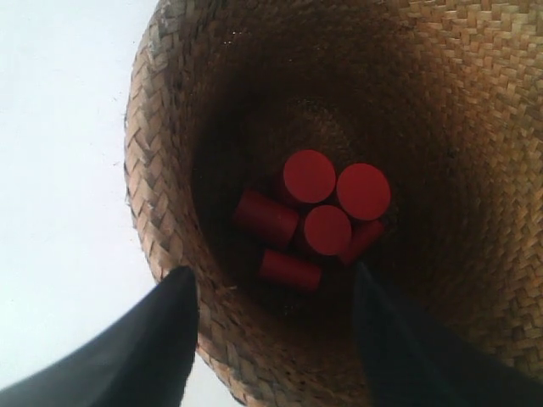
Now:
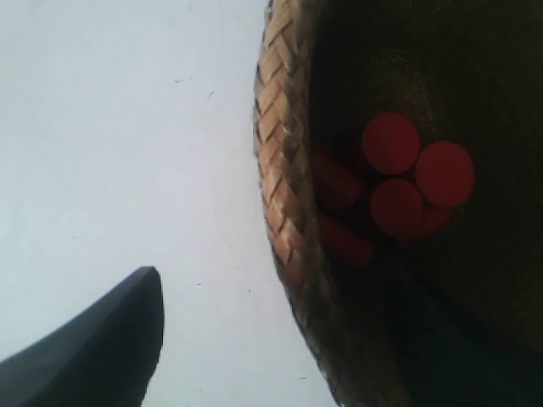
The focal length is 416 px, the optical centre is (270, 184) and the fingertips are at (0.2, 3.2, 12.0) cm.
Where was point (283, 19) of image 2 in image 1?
[134, 127]
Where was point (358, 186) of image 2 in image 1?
[292, 218]
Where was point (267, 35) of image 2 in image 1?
[125, 140]
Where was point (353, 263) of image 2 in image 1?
[304, 288]
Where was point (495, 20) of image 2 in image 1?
[362, 60]
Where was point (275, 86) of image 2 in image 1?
[137, 176]
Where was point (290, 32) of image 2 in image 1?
[140, 135]
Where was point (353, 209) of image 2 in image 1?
[292, 240]
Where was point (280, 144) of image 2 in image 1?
[148, 217]
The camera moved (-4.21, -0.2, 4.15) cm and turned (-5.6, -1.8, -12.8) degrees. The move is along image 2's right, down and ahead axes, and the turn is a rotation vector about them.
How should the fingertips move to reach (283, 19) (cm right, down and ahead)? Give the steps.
Match in image 1: (134, 127)
Lens distortion: small
Without the rotation = (134, 127) rotated by (5.6, 1.8, 12.8) degrees = (166, 58)
Disparity in x = 166 − 283 = -117 px
Pixels from centre = 166 − 270 = -104 px
Depth = (focal length × move right − pixels from centre × move ahead) ÷ disparity = (416 × (-4.21) − (-104) × 4.15) ÷ (-117) = (-1751.36 − (-431.6)) ÷ (-117) = -1319.76 ÷ (-117) = 11.3 cm
Right of the camera = (x − centre x) × depth ÷ focal length = (283 − 270) × 11.3 ÷ 416 = 0.4 cm
Down from the camera = (y − centre y) × depth ÷ focal length = (19 − 184) × 11.3 ÷ 416 = -4.5 cm
Offset = (right, down, depth) − fingertips = (0.4, -4.5, 11.3) − (0.2, 3.2, 12.0) = (0.2, -7.7, -0.7) cm
Between the fingers? no
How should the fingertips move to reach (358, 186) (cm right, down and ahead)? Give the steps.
Match in image 1: (292, 218)
Lens distortion: small
Without the rotation = (292, 218) rotated by (5.6, 1.8, 12.8) degrees = (301, 183)
Disparity in x = 301 − 358 = -57 px
Pixels from centre = 301 − 270 = 31 px
Depth = (focal length × move right − pixels from centre × move ahead) ÷ disparity = (416 × (-4.21) − 31 × 4.15) ÷ (-57) = (-1751.36 − 128.65) ÷ (-57) = -1880.01 ÷ (-57) = 33.0 cm
Right of the camera = (x − centre x) × depth ÷ focal length = (358 − 270) × 33.0 ÷ 416 = 7.0 cm
Down from the camera = (y − centre y) × depth ÷ focal length = (186 − 184) × 33.0 ÷ 416 = 0.2 cm
Offset = (right, down, depth) − fingertips = (7.0, 0.2, 33.0) − (0.2, 3.2, 12.0) = (6.8, -3.0, 21.0) cm
Between the fingers? no
